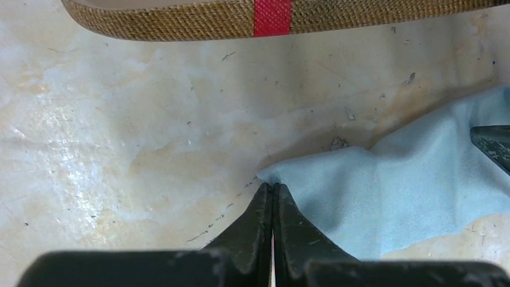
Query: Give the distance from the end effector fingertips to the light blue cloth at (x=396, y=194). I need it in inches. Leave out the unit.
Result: 2.2
